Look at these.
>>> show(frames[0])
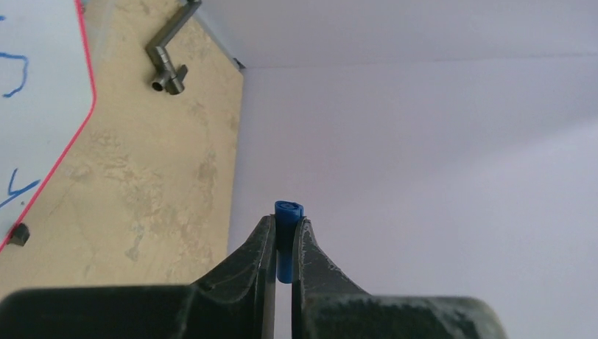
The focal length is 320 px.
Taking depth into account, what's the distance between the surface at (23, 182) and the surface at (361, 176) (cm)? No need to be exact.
66 centimeters or so.
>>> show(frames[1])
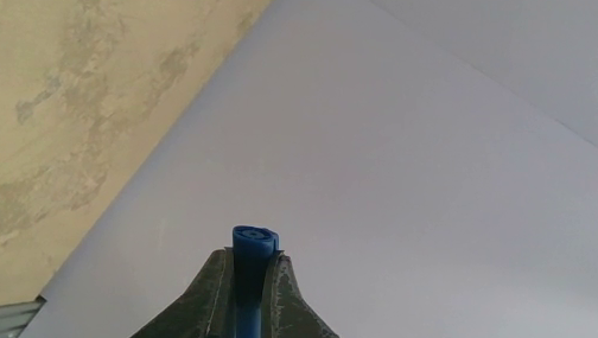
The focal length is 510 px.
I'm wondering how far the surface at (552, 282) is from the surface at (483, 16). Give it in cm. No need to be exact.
Roughly 43 centimeters.
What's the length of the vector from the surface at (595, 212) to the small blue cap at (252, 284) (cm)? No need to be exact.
Estimated: 88 centimeters.
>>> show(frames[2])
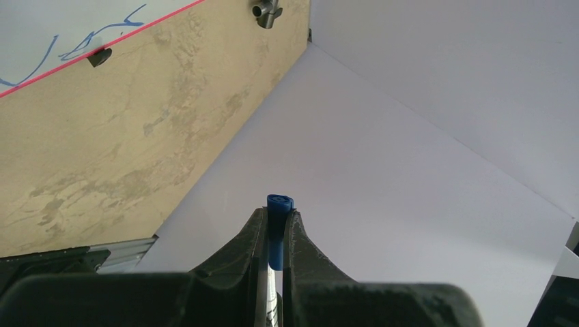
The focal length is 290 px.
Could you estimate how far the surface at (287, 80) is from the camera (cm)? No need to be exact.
Its depth is about 89 centimeters.
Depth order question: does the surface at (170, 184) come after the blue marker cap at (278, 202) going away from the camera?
Yes.
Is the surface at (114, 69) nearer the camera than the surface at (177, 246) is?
Yes.
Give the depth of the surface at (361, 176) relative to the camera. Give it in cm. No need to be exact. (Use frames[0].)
It's about 81 centimeters away.
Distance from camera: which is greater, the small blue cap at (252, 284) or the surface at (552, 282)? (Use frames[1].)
The surface at (552, 282) is farther.
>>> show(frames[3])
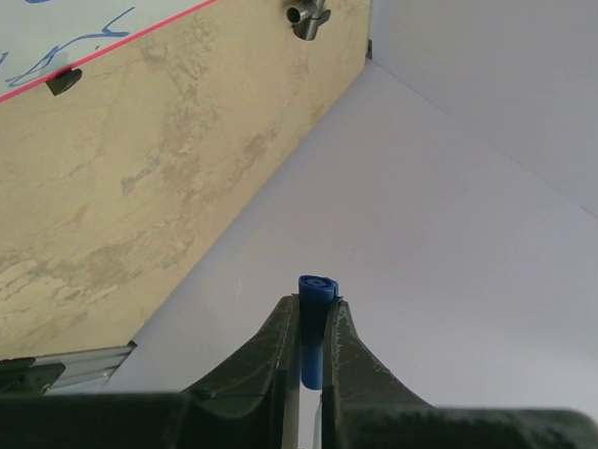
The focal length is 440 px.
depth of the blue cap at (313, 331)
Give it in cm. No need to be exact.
It's roughly 13 centimeters from the lens.
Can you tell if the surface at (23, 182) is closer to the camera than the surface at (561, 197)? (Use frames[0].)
Yes.
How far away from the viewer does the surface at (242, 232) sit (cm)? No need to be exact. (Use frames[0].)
Around 85 centimeters.
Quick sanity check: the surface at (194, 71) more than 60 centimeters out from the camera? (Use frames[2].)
No.
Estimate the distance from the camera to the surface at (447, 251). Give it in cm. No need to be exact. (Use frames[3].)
Roughly 82 centimeters from the viewpoint.
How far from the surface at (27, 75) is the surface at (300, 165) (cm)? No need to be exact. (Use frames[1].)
roughly 48 centimeters
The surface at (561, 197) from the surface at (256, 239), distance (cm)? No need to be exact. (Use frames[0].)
About 85 centimeters, straight-line.
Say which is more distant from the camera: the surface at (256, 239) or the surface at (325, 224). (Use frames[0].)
The surface at (325, 224) is deeper.
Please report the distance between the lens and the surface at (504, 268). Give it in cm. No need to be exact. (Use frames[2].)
It's about 79 centimeters away.
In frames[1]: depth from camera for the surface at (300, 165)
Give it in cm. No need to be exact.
Approximately 85 centimeters.
